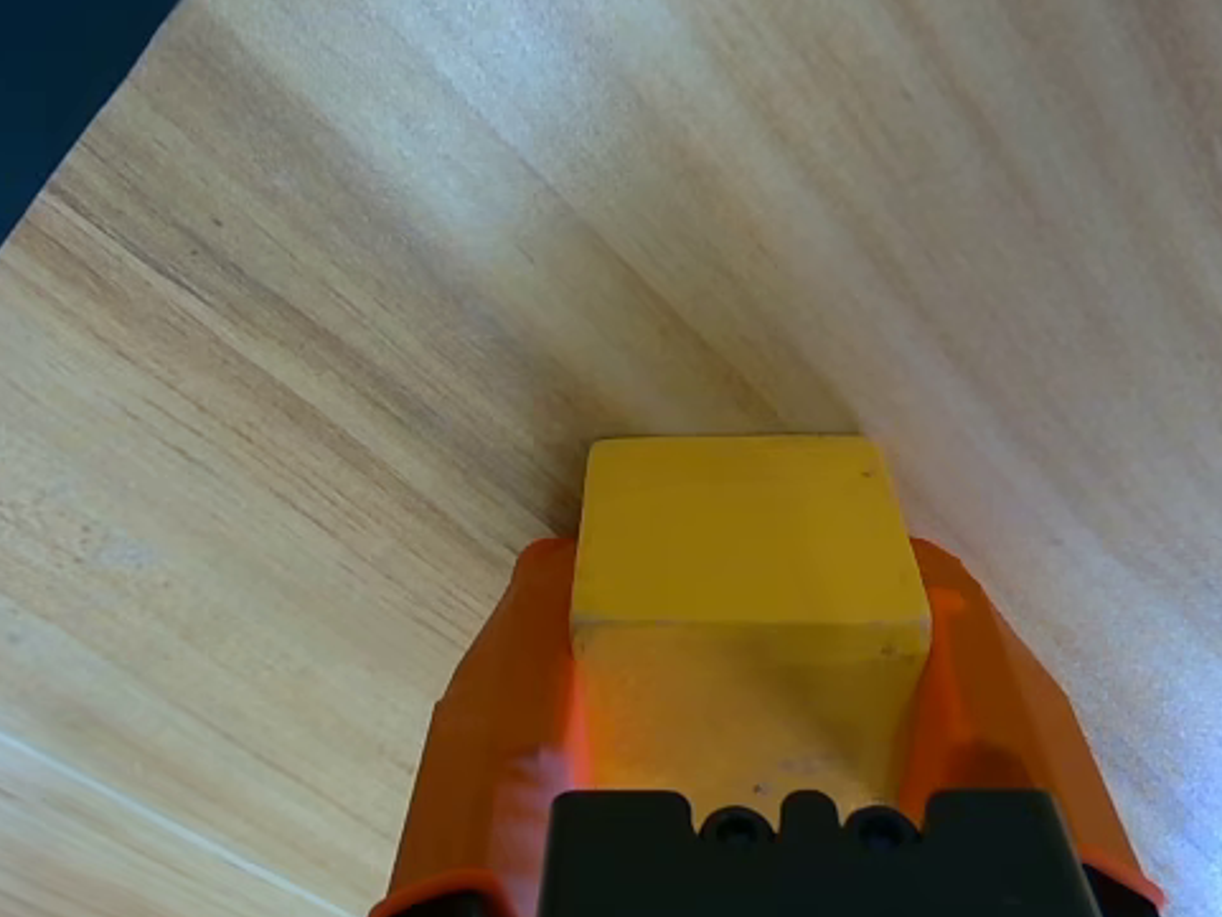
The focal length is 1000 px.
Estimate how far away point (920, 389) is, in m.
0.133
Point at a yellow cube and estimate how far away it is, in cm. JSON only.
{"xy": [750, 600], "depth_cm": 11.8}
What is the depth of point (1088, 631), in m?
0.159
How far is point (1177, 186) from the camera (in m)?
0.117
